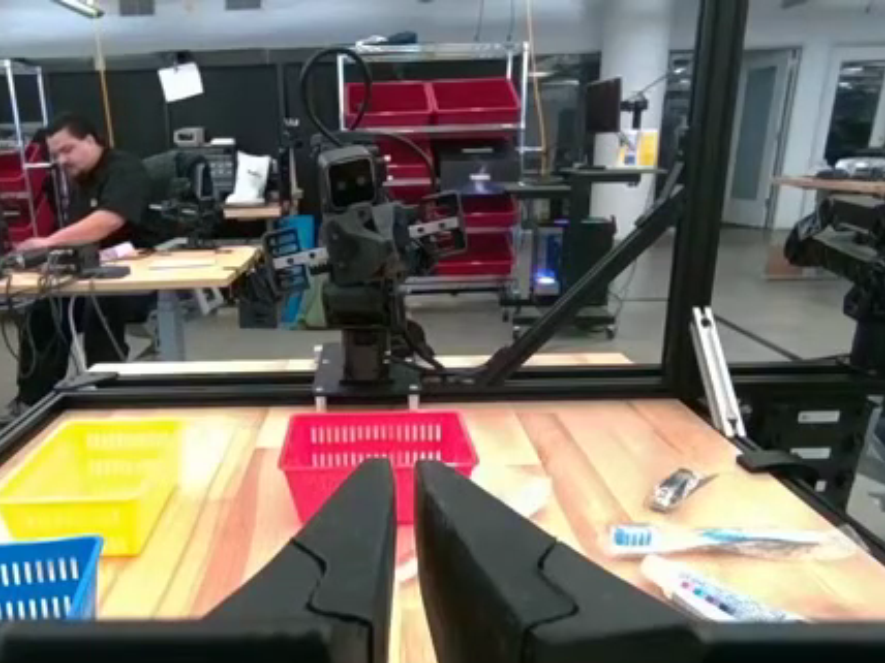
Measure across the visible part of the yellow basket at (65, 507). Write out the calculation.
Real size: about 13.4 cm
Opposite edges: (1, 487), (174, 487)
Size in pixels = 174 - 1 = 173 px
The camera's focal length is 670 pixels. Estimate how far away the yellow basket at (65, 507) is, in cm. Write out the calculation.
Depth = focal length * real size / size in pixels = 670 * 13.4 / 173 = 51.9 cm
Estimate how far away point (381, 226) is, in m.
0.59
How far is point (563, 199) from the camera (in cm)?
373.9
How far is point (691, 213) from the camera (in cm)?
70.6
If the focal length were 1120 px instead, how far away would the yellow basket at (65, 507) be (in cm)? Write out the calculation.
Depth = focal length * real size / size in pixels = 1120 * 13.4 / 173 = 86.8 cm
